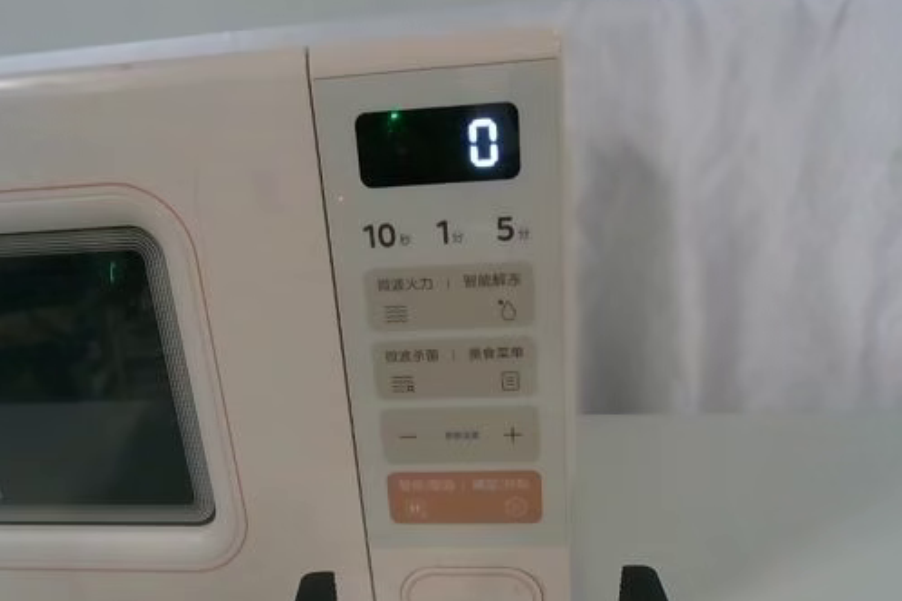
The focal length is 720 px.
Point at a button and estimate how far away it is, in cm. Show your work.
Location: (439, 594)
Opposite edges: (403, 596), (542, 596)
Size in the image = 542 - 403 = 139 px
True size ≈ 5.6 cm
Depth = focal length × true size / size in the image = 720 × 5.6 / 139 = 29.0 cm
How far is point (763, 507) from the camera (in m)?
0.406
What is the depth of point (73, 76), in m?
0.236
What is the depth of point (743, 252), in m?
0.563
